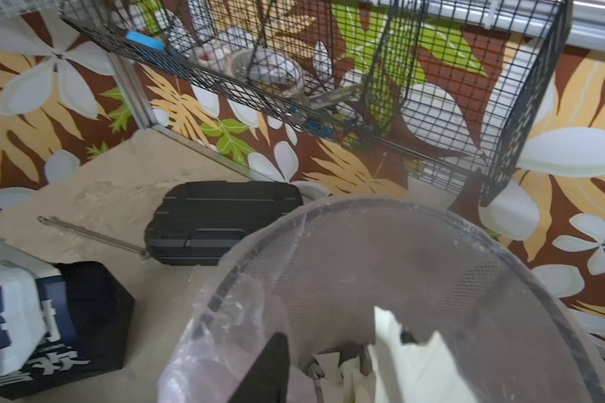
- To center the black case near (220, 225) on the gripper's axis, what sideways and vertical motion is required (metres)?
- Move the gripper 0.201 m left and 0.183 m down.
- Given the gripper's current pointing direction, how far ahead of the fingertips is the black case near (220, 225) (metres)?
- About 0.333 m along the axis.
